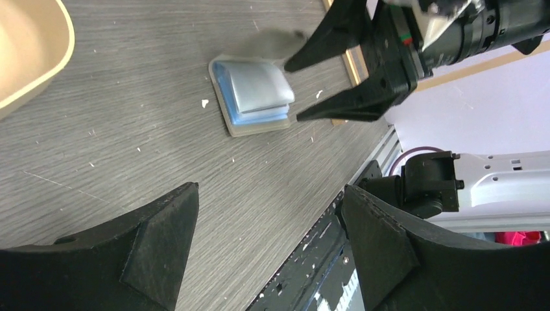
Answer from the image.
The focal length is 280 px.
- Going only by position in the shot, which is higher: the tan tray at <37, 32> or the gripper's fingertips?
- the tan tray at <37, 32>
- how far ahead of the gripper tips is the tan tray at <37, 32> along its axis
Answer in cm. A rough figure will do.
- ~8cm
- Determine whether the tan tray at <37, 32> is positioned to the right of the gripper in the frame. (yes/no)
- no
